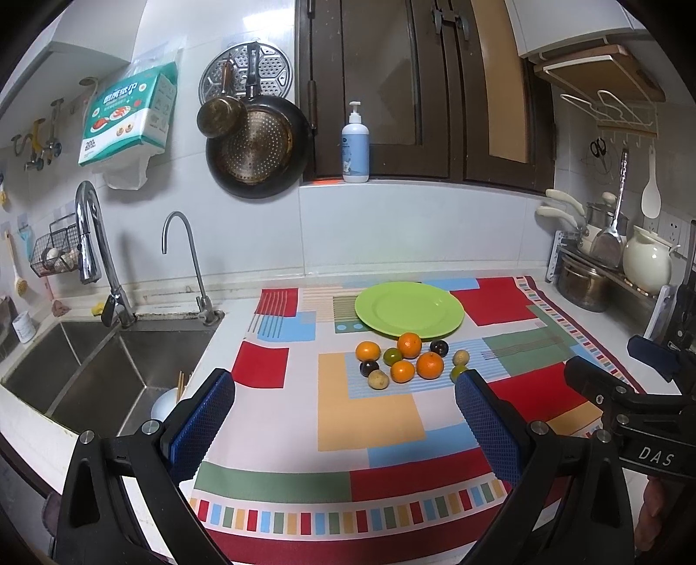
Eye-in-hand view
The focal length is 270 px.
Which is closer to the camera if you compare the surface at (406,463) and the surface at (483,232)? The surface at (406,463).
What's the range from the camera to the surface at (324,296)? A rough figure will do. 60 cm.
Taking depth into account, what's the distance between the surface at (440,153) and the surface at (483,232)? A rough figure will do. 23 cm.
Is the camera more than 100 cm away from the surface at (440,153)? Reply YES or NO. NO.
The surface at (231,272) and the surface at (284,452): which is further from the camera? The surface at (231,272).
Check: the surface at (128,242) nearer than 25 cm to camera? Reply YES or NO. NO.
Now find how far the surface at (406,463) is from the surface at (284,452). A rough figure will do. 14 cm.
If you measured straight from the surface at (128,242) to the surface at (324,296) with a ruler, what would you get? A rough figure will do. 56 cm.
